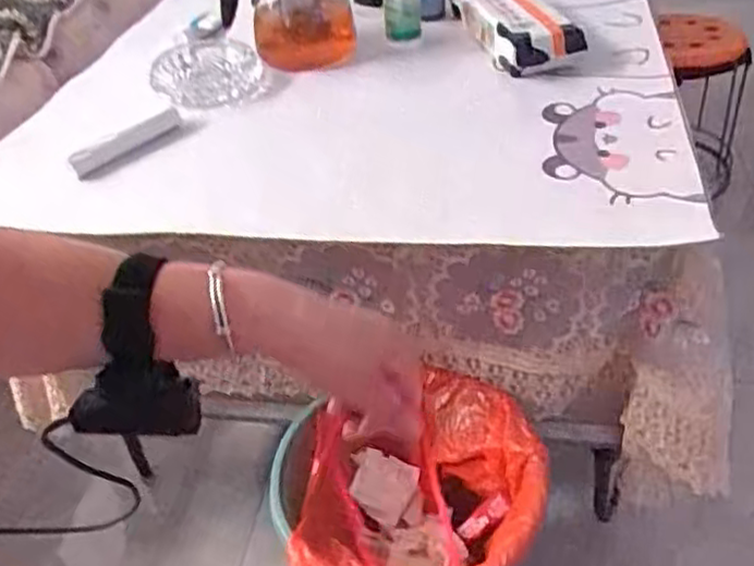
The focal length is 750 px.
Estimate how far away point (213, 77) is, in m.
0.955
